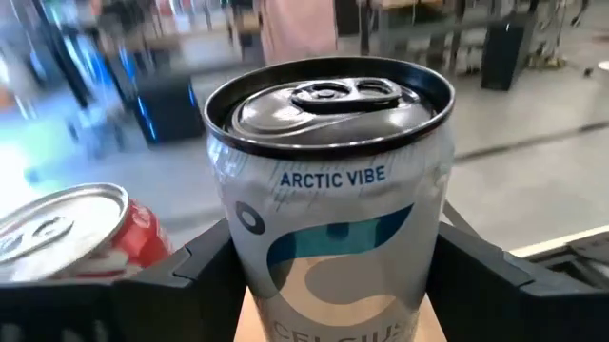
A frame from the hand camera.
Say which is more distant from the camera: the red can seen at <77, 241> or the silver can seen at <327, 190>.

red can

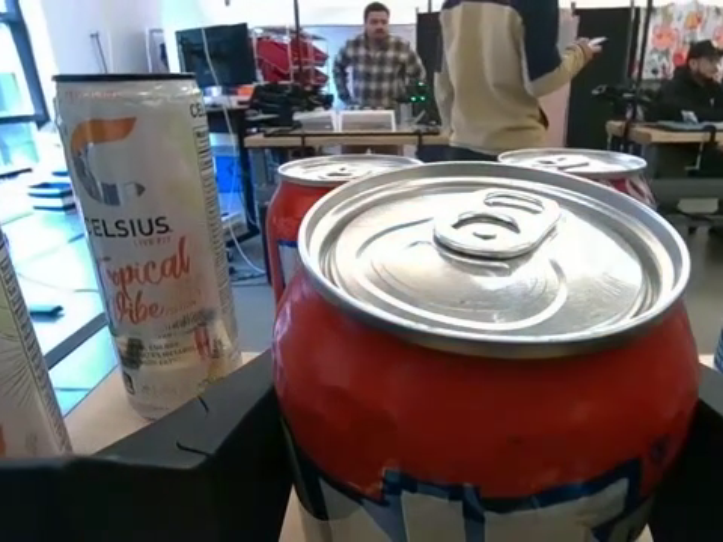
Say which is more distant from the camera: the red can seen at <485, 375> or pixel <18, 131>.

pixel <18, 131>

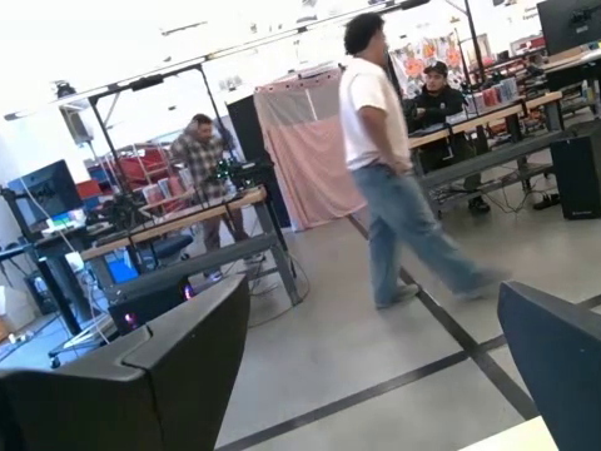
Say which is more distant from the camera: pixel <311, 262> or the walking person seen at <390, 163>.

pixel <311, 262>

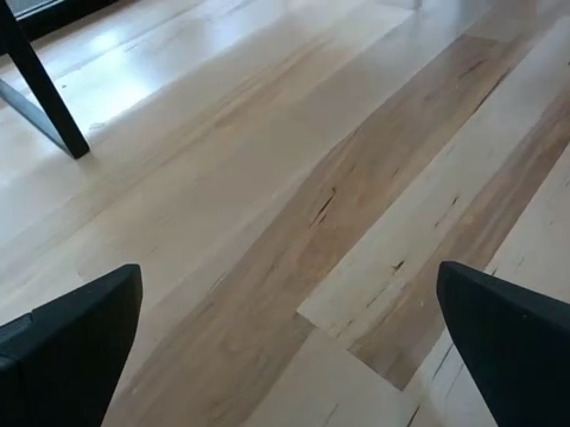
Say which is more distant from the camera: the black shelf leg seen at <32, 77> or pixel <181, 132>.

pixel <181, 132>

